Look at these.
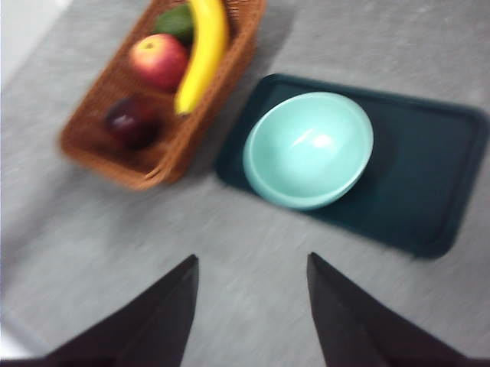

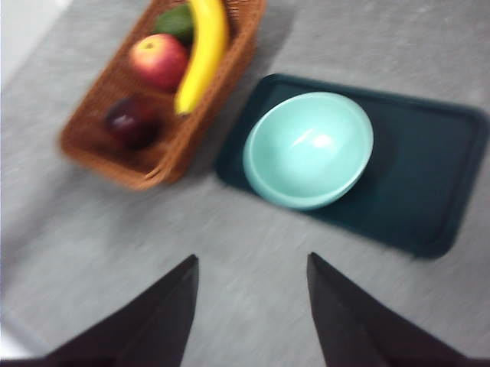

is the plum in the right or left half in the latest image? left
